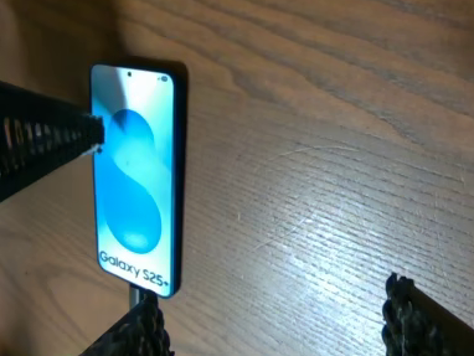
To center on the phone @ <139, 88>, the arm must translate left.
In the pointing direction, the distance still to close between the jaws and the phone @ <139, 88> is 17.7 cm.
